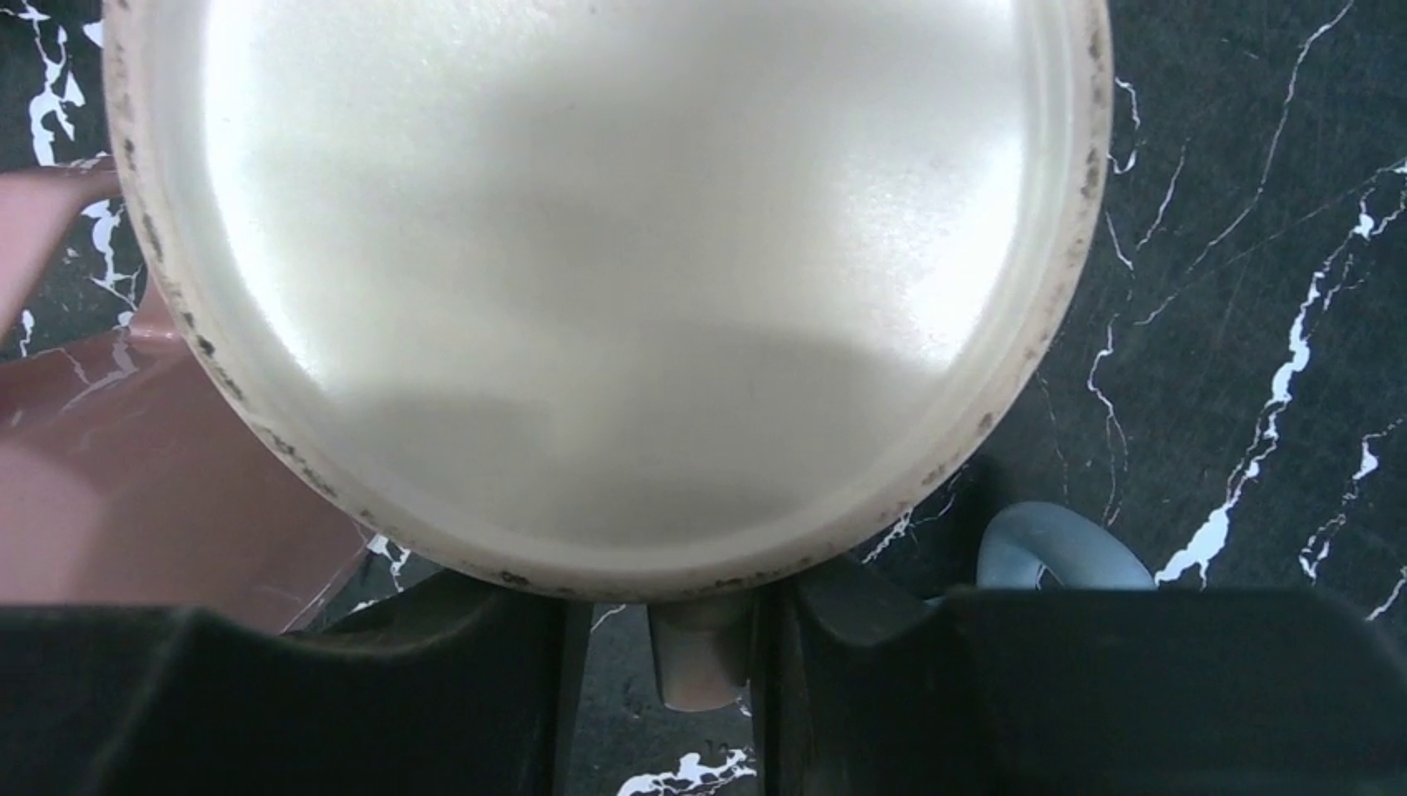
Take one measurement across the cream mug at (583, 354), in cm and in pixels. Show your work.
Physical span ≈ 9.9 cm
Edge pixels: (198, 354), (1041, 354)
Span in pixels = 1041 - 198 = 843 px
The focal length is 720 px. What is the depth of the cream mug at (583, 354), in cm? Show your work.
Distance = focal length * physical span / span in pixels = 720 * 9.9 / 843 = 8.5 cm
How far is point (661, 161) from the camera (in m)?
0.083
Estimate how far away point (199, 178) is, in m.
0.079
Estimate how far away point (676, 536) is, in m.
0.091
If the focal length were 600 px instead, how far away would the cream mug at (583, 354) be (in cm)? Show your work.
Distance = focal length * physical span / span in pixels = 600 * 9.9 / 843 = 7.0 cm
